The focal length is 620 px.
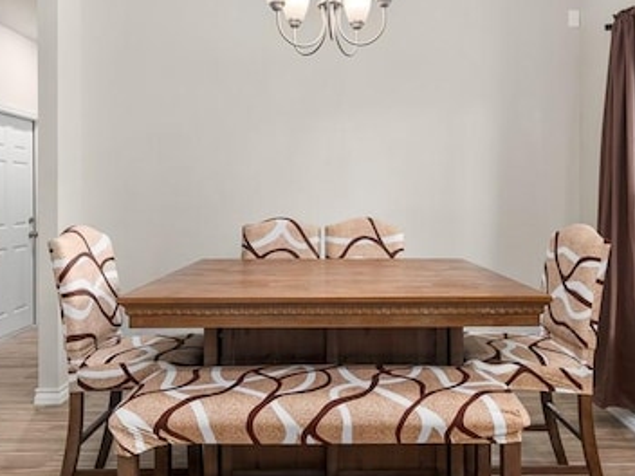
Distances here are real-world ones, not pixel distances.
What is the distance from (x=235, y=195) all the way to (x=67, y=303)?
174cm

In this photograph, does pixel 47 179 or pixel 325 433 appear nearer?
pixel 325 433

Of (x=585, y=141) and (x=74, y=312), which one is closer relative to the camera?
(x=74, y=312)

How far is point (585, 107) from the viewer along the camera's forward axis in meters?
3.68

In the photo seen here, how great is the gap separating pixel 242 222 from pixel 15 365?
77.4 inches

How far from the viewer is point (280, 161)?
387 centimetres

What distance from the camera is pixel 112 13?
386 centimetres

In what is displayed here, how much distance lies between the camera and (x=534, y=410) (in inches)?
135

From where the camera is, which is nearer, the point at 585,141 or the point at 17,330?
the point at 585,141

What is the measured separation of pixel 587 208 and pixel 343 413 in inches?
101

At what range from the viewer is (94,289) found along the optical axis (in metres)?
2.43

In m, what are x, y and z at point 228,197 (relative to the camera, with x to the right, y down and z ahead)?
(-0.56, -0.26, 3.92)

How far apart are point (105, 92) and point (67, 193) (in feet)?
2.26

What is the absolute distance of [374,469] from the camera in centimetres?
221

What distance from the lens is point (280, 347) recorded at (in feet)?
7.39

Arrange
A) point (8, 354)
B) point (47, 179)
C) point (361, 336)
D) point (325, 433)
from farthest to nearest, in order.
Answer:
point (8, 354) > point (47, 179) > point (361, 336) > point (325, 433)

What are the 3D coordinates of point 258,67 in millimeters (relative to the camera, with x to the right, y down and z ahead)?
(-367, -1078, 3832)

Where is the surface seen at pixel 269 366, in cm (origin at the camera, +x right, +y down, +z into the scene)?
(-16, 42, 209)

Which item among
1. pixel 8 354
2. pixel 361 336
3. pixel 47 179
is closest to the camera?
pixel 361 336

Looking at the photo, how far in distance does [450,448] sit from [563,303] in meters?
0.75

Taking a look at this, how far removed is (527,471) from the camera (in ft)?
7.62

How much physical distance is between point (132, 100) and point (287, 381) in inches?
103

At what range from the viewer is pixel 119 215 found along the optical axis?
396 cm
